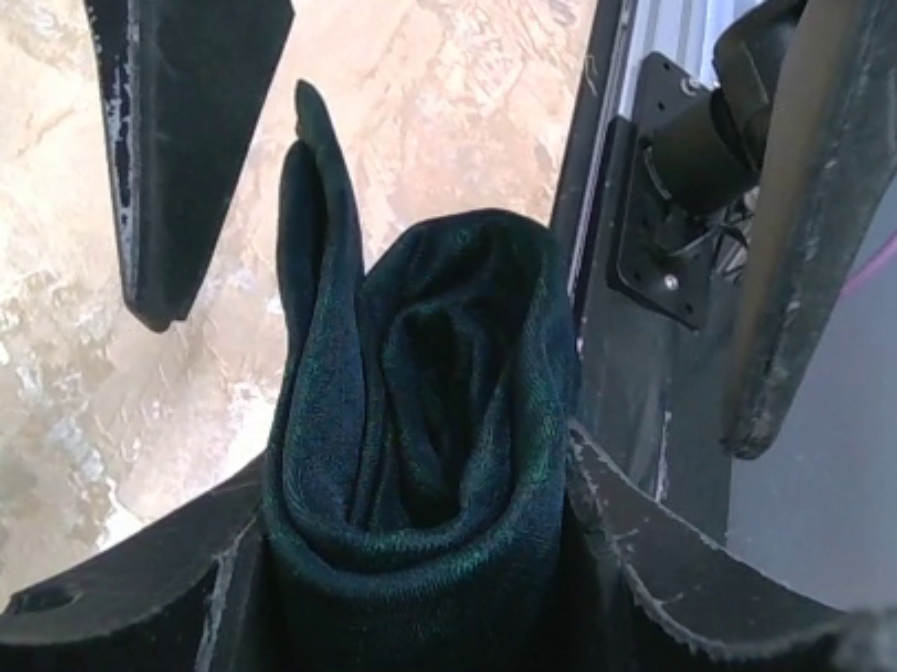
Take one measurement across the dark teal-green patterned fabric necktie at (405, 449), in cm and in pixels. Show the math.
Actual size ~ 3.5 cm
Opposite edges: (270, 444), (562, 455)
Apparent size = sqrt((562 - 270)**2 + (455 - 444)**2) = 292 px
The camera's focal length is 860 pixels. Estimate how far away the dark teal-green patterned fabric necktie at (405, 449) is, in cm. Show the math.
Distance = focal length * actual size / apparent size = 860 * 3.5 / 292 = 10.3 cm
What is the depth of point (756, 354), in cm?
11.7
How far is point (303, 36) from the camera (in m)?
0.434
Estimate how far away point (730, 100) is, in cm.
46.3
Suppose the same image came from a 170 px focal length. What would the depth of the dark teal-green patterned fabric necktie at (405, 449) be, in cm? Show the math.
Distance = focal length * actual size / apparent size = 170 * 3.5 / 292 = 2.0 cm
